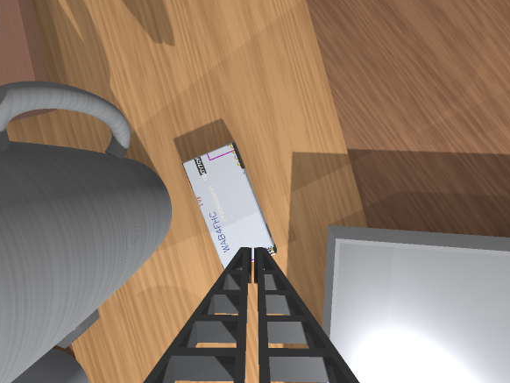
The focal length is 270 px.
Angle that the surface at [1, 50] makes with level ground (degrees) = 0
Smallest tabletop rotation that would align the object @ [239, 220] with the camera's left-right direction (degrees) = 69
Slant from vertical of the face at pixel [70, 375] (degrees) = 11
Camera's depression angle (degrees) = 80
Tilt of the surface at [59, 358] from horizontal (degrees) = 78
